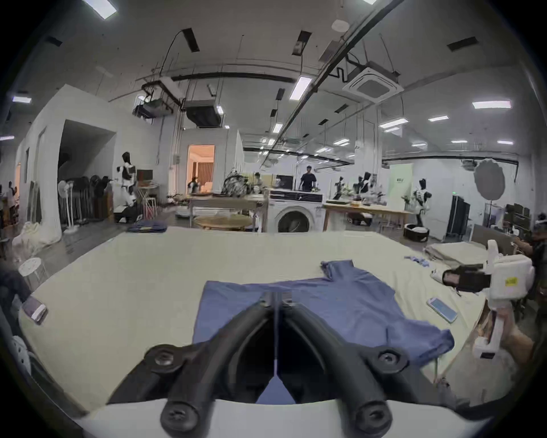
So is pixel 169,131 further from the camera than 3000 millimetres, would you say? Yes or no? yes
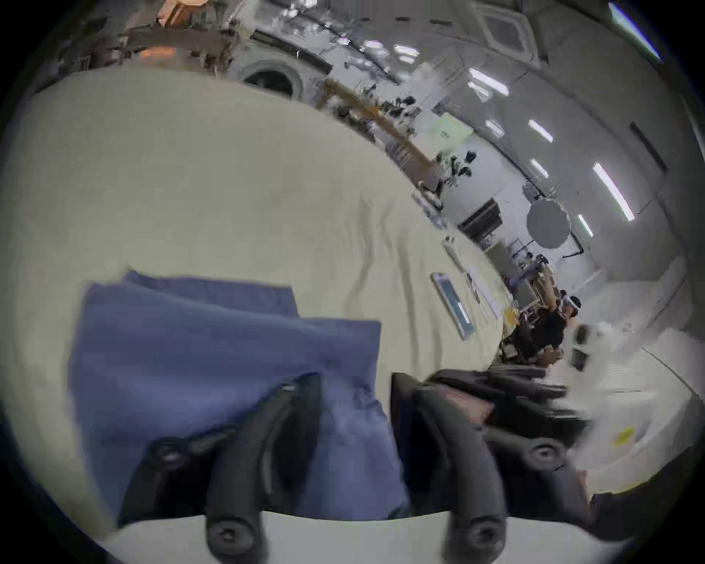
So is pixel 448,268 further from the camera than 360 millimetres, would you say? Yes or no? yes
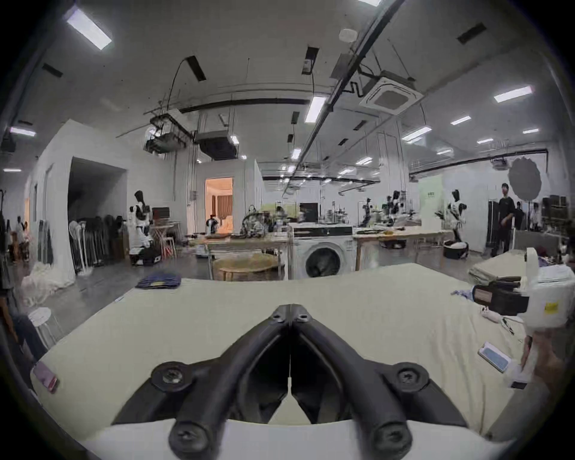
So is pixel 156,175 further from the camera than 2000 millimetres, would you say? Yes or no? yes
